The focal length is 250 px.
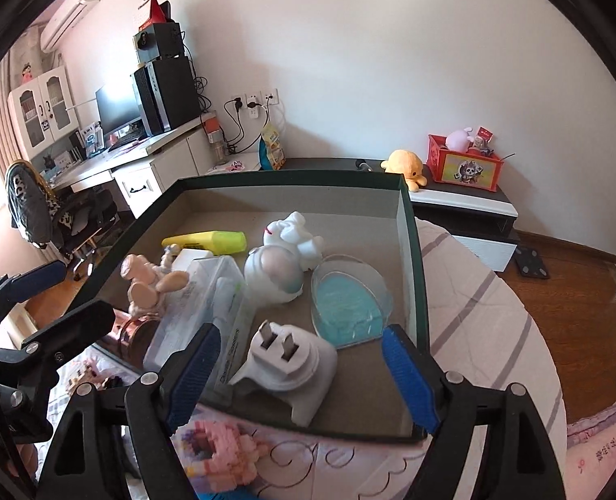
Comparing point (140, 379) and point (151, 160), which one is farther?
point (151, 160)

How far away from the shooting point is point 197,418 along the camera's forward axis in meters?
0.121

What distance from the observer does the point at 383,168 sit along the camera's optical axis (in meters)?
1.015

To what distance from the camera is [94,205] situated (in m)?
1.203

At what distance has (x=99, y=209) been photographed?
1.222 meters

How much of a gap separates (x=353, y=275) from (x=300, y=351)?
101 mm

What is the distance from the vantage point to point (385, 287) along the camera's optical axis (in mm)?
196

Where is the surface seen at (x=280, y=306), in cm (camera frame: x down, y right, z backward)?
(4.4, -2.2, -19.1)

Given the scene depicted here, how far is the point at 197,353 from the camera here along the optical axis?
3.23 inches

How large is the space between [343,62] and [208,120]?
718 mm

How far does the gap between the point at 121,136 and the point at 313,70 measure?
1394 mm

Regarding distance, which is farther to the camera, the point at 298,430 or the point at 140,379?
the point at 298,430

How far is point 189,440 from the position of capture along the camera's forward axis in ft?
0.333

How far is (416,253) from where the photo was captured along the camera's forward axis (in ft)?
0.525

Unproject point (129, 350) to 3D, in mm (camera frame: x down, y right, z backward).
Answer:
(67, -121, -128)

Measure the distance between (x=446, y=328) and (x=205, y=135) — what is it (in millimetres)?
1308

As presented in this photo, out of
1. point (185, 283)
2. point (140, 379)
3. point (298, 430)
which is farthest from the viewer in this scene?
point (185, 283)

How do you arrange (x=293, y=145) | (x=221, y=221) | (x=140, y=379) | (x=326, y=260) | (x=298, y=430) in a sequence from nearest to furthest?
(x=140, y=379)
(x=298, y=430)
(x=326, y=260)
(x=221, y=221)
(x=293, y=145)

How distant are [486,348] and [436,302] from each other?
59 millimetres

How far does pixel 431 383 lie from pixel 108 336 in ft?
0.646

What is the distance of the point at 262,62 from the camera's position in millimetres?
946

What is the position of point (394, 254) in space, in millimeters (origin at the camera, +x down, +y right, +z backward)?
(4, 82, -229)
